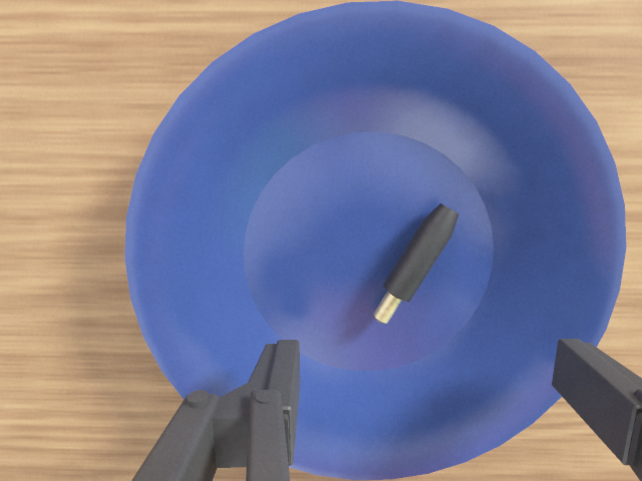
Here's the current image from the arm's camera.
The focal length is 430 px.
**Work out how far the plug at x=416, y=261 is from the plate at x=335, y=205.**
0.031 metres.

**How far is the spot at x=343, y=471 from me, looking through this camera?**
0.145 metres.

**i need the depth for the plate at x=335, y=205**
0.137 metres.

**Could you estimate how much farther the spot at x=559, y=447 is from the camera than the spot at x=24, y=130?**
0.026 metres.

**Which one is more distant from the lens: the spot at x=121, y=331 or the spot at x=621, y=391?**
The spot at x=121, y=331.

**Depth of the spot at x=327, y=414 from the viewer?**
0.148 metres.

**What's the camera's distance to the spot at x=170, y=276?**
0.133 metres.

